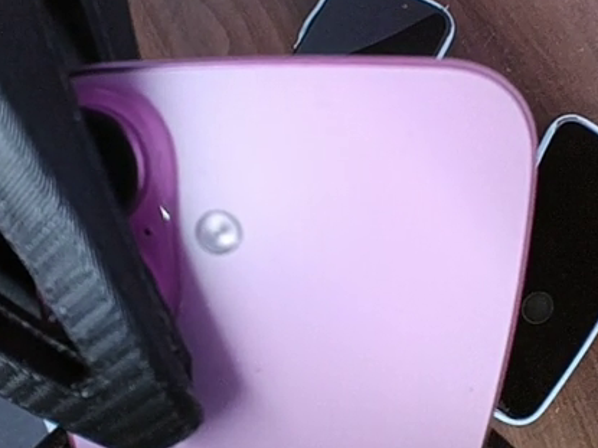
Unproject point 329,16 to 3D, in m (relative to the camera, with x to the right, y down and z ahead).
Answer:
(0.018, -0.115, 0.255)

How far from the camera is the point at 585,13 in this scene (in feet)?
0.769

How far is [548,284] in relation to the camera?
0.726 feet

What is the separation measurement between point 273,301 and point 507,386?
20.4 centimetres

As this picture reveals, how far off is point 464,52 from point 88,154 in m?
0.246

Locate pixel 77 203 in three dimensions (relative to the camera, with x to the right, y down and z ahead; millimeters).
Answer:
(-22, -2, 46)

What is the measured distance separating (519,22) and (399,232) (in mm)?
243

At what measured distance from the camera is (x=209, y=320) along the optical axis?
66mm

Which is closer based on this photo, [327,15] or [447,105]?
[447,105]

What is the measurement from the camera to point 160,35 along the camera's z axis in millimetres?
292

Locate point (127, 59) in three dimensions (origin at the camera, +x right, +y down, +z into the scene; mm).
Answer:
(-28, -27, 73)

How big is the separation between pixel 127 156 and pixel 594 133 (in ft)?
0.790

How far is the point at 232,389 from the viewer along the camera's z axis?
0.226 feet

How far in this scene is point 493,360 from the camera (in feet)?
0.215

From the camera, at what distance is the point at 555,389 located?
215 mm

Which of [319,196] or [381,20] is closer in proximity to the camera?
[319,196]

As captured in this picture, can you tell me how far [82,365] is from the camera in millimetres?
60

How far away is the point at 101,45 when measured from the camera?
69mm

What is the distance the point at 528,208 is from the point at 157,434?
0.058 m

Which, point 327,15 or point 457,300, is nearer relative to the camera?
point 457,300
